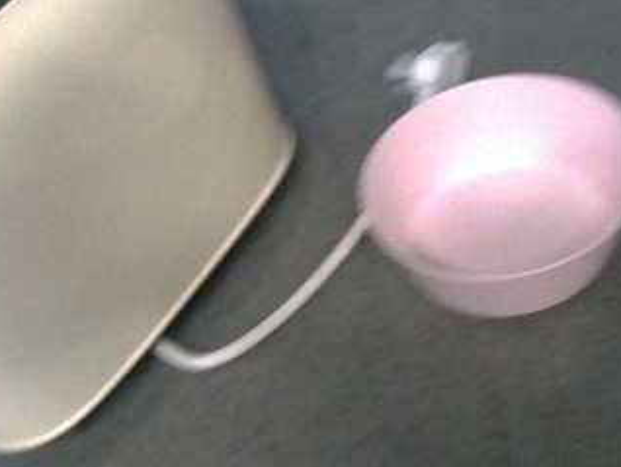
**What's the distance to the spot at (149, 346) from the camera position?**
0.363 m, roughly.

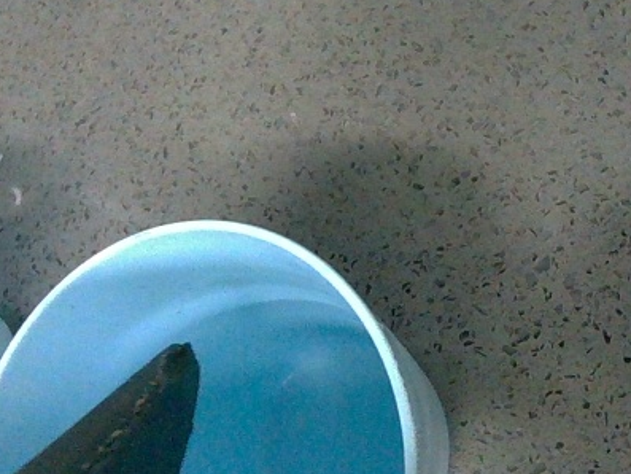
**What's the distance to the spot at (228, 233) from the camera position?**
0.111 m, roughly.

